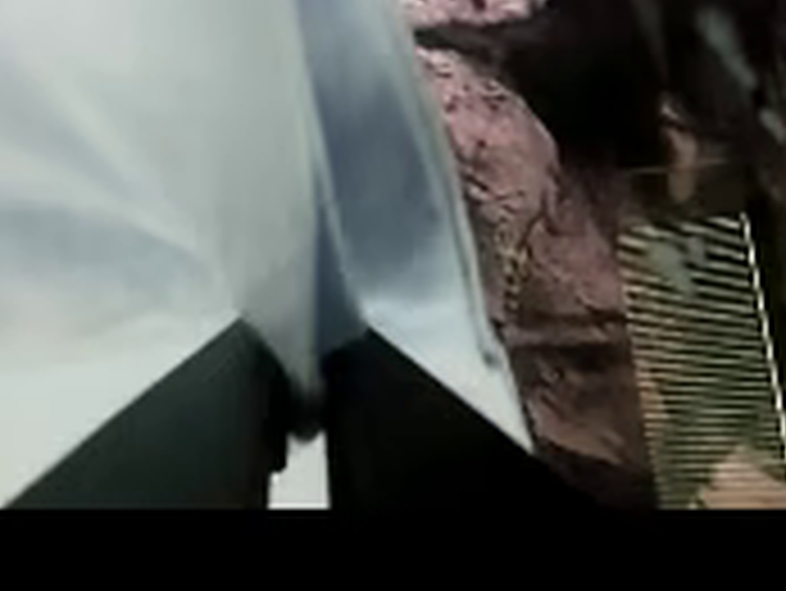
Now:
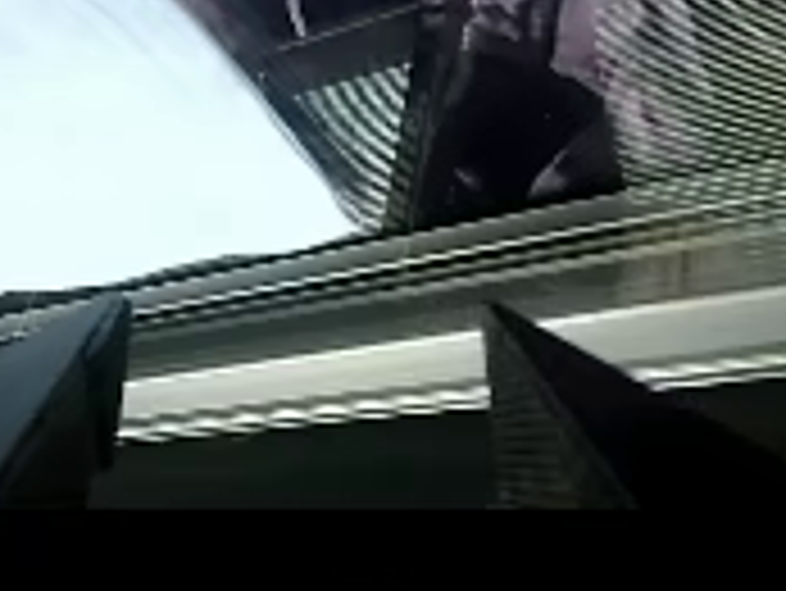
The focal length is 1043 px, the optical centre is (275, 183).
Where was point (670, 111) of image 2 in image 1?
out of view
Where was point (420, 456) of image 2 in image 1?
out of view
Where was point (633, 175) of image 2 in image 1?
out of view
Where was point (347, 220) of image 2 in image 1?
out of view
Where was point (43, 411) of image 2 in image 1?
on the gripper
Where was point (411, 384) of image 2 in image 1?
out of view
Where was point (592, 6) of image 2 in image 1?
out of view
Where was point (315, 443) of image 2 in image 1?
out of view
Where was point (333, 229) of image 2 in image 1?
out of view
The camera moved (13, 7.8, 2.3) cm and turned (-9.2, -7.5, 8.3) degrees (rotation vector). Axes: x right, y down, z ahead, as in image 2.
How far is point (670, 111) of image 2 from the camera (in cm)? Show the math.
Match in image 1: out of view, so can't triangulate
Depth: about 24.7 cm
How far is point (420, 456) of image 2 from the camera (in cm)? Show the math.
Match in image 1: out of view, so can't triangulate
Depth: about 37.7 cm
